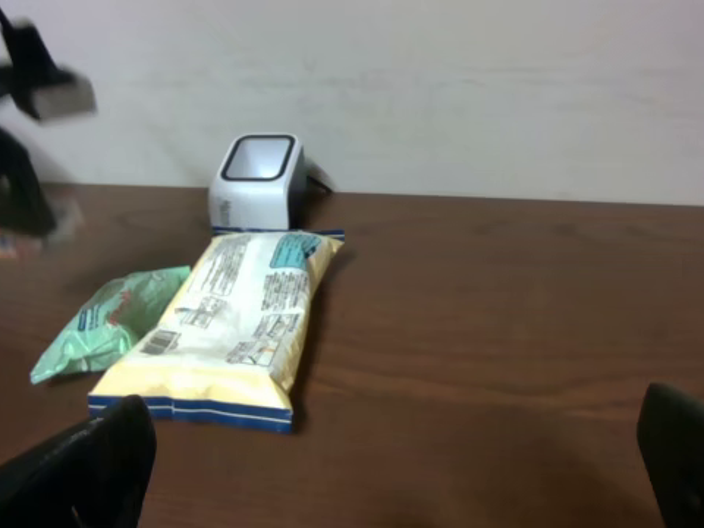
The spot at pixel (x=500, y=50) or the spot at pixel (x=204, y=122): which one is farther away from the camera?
The spot at pixel (x=204, y=122).
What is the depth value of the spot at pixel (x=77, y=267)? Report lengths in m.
0.508 m.
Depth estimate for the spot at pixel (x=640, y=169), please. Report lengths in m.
0.519 m.
